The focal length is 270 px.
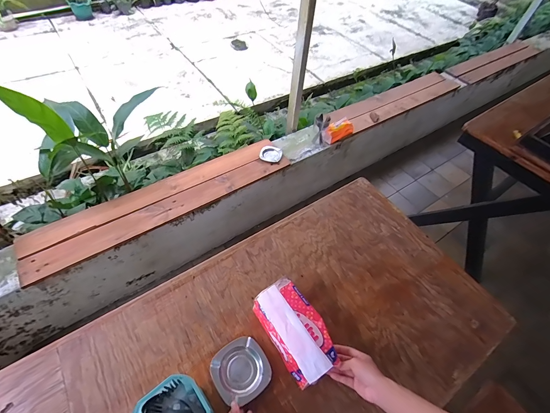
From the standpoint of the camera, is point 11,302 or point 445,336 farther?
point 11,302

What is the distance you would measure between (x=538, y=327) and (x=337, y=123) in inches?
58.01

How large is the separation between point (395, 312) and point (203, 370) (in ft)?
1.546

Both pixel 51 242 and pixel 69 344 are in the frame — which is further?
pixel 51 242

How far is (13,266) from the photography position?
106.8 centimetres

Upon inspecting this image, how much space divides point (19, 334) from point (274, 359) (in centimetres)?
125.6

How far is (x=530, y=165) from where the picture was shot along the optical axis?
1.086 meters

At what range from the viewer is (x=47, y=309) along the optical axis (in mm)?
1173

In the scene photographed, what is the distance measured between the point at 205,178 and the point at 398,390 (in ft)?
3.769

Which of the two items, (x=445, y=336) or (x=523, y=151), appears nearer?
(x=445, y=336)

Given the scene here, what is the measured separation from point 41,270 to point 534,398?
2220mm

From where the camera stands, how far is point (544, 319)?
1.401 meters

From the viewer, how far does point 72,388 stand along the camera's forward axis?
1.817 feet

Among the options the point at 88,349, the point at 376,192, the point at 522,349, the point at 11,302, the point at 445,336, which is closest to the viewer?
the point at 88,349

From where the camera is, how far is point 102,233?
1.157 meters

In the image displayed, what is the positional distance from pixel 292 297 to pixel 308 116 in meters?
1.534

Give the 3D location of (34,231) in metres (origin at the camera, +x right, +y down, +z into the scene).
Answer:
(-1.029, 0.109, 1.173)

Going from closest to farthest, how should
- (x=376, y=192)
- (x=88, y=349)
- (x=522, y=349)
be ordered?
(x=88, y=349), (x=376, y=192), (x=522, y=349)

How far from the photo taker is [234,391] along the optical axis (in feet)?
1.842

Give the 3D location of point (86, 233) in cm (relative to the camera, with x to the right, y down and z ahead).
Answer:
(-79.0, 11.3, 114.9)

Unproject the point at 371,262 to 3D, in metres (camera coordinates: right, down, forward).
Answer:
(0.264, 0.153, 0.757)

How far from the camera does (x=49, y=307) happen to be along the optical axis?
1.173 meters

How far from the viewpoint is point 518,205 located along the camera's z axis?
121.3 centimetres
